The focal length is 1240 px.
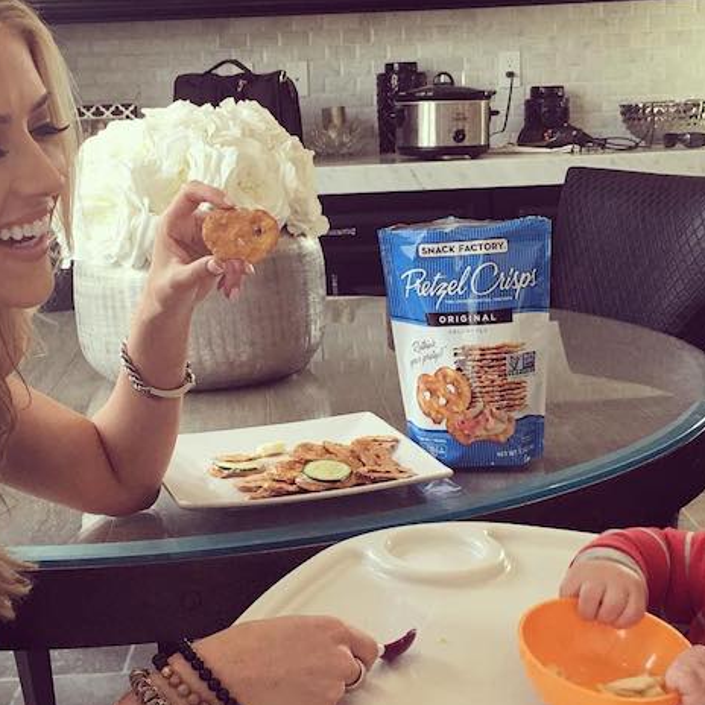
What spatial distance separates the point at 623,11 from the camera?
4.39 meters

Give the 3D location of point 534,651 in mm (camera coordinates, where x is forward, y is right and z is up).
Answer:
(879, 129, -213)

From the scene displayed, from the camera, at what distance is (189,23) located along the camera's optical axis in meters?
4.34

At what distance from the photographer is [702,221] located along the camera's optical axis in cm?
212

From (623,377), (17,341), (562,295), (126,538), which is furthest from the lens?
(562,295)

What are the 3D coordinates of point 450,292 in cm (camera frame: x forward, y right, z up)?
(118, 9, 6)

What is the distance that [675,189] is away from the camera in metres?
2.24

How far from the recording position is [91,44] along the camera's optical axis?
432 cm

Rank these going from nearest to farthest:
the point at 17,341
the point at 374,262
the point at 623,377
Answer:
the point at 17,341, the point at 623,377, the point at 374,262

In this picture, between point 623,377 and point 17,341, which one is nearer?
point 17,341

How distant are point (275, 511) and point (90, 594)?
18cm

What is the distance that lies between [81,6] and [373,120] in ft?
3.53

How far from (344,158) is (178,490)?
302 cm

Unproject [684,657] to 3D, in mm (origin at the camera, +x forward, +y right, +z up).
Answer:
(858, 231, -212)

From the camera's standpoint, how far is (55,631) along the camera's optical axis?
1084 mm

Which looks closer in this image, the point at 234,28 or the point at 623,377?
the point at 623,377

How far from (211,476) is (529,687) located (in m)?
0.47

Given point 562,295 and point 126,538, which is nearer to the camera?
point 126,538

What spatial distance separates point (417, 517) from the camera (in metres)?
1.13

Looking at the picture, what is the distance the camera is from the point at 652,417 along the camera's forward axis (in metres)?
1.39

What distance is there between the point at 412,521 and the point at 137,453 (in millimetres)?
303

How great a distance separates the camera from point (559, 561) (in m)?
1.06

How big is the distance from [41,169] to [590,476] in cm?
59
